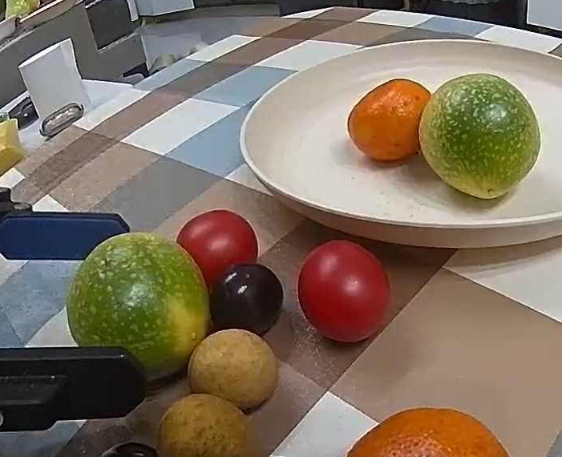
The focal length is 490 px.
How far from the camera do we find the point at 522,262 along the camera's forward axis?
0.545ft

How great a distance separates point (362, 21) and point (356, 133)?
11.52 inches

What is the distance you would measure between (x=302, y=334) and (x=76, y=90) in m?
0.724

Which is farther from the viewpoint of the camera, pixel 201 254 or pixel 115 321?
pixel 201 254

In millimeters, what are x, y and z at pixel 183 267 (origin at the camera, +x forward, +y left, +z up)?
(149, 30, -11)

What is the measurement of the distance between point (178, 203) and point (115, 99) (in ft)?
0.793

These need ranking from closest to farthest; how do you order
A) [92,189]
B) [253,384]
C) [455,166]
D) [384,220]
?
[253,384]
[384,220]
[455,166]
[92,189]

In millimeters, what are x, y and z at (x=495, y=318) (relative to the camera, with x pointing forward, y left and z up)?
(149, -70, -29)

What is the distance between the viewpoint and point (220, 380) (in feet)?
0.435

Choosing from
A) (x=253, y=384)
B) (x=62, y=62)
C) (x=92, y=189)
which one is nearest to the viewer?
(x=253, y=384)

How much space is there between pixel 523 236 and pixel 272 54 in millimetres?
327

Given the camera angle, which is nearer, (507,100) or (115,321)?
(115,321)

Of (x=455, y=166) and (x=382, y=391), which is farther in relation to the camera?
(x=455, y=166)

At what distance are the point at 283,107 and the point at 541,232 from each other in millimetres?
164

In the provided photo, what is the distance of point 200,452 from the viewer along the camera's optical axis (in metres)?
0.110

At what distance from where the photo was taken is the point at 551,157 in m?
0.209

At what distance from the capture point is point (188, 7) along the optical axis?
3009 millimetres

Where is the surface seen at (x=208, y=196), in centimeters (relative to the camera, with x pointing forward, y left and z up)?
(25.1, 3.8, 1.7)

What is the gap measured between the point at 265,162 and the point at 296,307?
0.266 ft

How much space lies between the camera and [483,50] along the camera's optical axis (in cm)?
28.2

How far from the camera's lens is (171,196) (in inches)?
10.29

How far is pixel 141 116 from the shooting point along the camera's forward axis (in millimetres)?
378

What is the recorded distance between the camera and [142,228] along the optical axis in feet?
0.806
